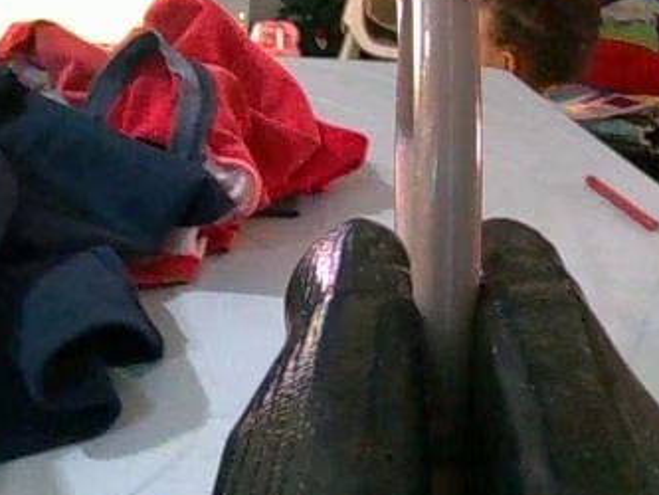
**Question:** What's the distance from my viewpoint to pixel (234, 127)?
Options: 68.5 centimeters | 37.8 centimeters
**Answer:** 37.8 centimeters

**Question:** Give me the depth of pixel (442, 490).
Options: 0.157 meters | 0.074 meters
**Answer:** 0.074 meters

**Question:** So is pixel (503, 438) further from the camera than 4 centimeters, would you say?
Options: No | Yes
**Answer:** Yes

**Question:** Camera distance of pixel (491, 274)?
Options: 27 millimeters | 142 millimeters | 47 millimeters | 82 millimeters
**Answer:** 82 millimeters

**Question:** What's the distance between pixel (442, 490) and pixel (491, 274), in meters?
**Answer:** 0.022 meters

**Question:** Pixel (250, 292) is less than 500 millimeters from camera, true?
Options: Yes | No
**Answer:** Yes

